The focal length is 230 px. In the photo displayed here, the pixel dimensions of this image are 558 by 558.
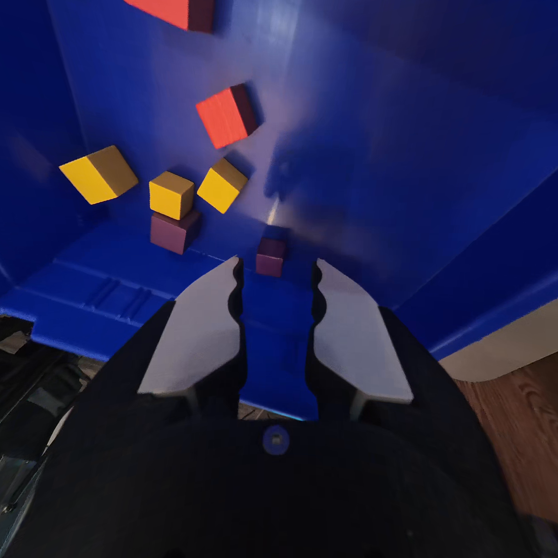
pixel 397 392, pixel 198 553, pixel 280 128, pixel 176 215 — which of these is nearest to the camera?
pixel 198 553

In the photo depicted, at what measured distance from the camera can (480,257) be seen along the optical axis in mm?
146

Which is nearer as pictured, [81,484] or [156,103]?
[81,484]

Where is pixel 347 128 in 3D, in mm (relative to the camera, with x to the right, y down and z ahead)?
(36, -80, 124)

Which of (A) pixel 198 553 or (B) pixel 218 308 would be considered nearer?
(A) pixel 198 553

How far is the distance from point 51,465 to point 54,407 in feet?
7.64

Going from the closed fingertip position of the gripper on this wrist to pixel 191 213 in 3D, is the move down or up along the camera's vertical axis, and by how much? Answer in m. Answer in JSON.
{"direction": "up", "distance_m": 0.038}

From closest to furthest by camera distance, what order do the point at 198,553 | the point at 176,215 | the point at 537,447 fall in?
the point at 198,553, the point at 176,215, the point at 537,447

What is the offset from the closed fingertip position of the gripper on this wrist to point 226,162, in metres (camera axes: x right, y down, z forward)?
(-0.031, -0.061, 0.000)

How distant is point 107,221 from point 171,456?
0.681 ft

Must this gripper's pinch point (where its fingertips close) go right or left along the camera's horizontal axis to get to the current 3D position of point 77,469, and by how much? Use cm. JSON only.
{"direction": "left", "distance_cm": 4.0}

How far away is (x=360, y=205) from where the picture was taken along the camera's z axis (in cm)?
15.1

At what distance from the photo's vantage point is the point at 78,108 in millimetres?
140

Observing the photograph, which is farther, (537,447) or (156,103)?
(537,447)

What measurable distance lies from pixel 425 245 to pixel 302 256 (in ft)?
0.28

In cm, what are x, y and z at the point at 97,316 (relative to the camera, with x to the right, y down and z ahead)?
(-11.7, 2.4, 15.1)

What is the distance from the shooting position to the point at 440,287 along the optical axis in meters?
0.17

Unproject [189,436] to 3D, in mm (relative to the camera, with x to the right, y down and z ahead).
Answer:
(-19, 33, 49)

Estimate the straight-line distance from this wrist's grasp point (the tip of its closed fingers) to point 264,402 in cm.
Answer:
8.9

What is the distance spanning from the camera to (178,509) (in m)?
0.04

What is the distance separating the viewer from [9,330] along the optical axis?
162.7 centimetres

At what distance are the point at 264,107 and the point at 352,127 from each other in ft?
0.16

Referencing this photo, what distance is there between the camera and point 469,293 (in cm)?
14.7

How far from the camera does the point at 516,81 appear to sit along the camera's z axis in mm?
101

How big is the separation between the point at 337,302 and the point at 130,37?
0.526ft

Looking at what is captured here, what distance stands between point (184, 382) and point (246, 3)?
15.1 centimetres

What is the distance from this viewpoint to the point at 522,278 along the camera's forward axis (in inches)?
4.78
